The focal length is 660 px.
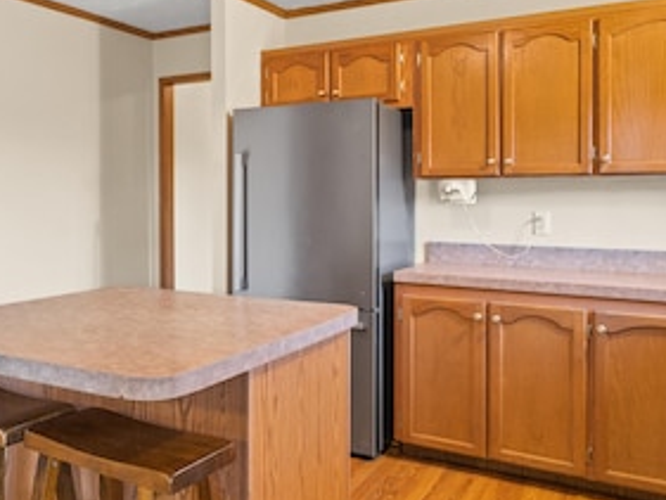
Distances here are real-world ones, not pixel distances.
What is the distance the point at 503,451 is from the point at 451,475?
0.87ft

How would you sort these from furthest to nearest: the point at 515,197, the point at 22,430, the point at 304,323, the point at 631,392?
the point at 515,197 > the point at 631,392 > the point at 304,323 > the point at 22,430

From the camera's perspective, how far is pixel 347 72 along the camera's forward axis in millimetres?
3551

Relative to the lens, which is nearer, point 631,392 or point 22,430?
point 22,430

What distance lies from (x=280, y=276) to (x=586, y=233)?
1502 millimetres

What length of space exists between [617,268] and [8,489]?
9.30ft

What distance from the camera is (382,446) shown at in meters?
3.41

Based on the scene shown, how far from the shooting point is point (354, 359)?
331 cm

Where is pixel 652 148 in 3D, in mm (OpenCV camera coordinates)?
(1329, -453, 3120)

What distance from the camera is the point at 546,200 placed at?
3.57m

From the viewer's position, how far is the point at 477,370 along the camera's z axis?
3179 mm

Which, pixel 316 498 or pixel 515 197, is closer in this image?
pixel 316 498

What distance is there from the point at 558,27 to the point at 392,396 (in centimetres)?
189

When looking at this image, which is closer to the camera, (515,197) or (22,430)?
(22,430)

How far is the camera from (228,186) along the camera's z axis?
143 inches

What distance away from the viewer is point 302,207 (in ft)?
10.9

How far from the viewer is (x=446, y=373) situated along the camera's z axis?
3235 millimetres

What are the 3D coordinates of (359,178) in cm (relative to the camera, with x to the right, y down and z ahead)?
(10, -35, 320)

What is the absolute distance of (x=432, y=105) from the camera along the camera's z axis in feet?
11.2

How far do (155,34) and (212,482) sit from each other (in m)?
3.62

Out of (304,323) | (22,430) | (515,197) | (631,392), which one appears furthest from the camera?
(515,197)

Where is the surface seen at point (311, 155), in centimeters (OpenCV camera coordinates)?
(-13, -47, 328)

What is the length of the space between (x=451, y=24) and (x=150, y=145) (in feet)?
6.94
